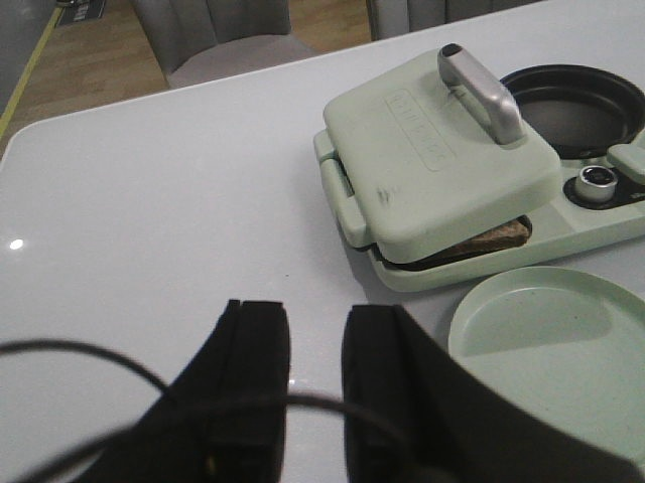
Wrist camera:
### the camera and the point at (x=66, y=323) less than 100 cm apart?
Yes.

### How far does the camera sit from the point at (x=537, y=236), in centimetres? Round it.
45 cm.

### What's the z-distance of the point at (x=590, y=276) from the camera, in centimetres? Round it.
45 cm.

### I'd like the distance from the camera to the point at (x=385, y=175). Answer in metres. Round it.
0.46 m.

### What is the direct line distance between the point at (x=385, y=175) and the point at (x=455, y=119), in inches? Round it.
3 in.

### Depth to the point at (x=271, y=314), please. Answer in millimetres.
104 mm.

